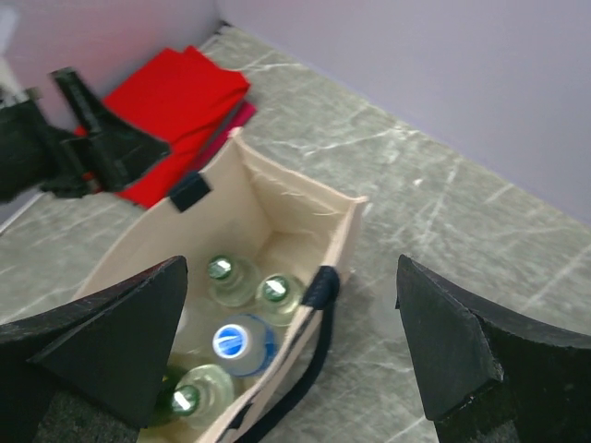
Looking at this photo, is the point at (430,21) or the point at (246,142) farther from where the picture was taken? -> point at (246,142)
Given the point at (494,64) and the point at (96,29), return the one farther from the camera. -> point at (96,29)
Order the point at (335,282) and the point at (342,45) by distance to the camera: which is closest? -> point at (335,282)
What's the as-the-crow-flies distance from the point at (323,219) to the point at (246,142)? In centimetres, please. -> 35.1
camera to the point at (323,219) distance pls
In centimetres, please. -> 35.0
